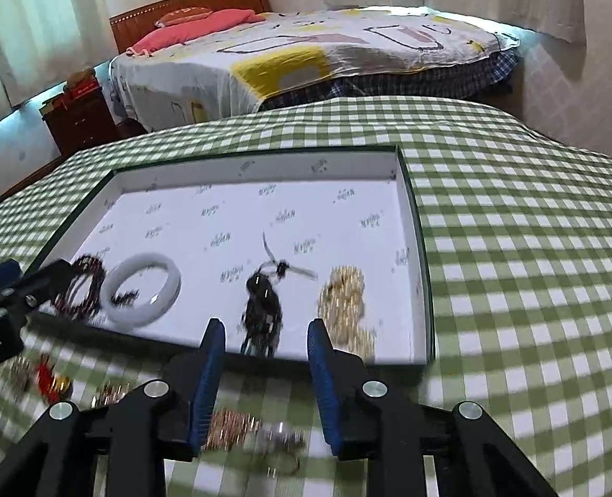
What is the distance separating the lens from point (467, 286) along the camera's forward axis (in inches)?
8.18

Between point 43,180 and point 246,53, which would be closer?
point 43,180

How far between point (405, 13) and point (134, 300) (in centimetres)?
196.4

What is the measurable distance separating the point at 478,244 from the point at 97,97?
228.6 cm

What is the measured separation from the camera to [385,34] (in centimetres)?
83.5

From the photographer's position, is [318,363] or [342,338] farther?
[342,338]

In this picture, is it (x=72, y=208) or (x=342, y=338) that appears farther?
(x=72, y=208)

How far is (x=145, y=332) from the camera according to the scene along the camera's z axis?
8.04 inches

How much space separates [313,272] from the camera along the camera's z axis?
0.230 metres

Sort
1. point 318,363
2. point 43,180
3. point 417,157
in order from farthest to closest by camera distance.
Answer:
point 43,180 > point 417,157 > point 318,363

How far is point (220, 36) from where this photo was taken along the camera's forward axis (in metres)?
1.398

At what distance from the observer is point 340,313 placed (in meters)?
0.185

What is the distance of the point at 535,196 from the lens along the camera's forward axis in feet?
0.887

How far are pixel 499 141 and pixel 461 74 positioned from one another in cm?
80.6

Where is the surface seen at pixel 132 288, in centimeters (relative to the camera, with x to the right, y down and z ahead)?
(-14.2, 3.3, 23.6)

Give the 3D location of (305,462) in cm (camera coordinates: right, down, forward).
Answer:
(0.3, 11.0, 13.9)

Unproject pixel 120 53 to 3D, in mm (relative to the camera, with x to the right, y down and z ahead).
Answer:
(-1331, -1474, 1773)

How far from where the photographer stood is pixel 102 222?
0.315 meters

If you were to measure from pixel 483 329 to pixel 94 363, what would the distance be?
0.889 feet

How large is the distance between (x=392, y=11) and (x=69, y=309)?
2040 mm

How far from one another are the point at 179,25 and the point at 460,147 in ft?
7.134

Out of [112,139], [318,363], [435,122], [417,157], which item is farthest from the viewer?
[112,139]

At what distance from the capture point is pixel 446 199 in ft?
0.914
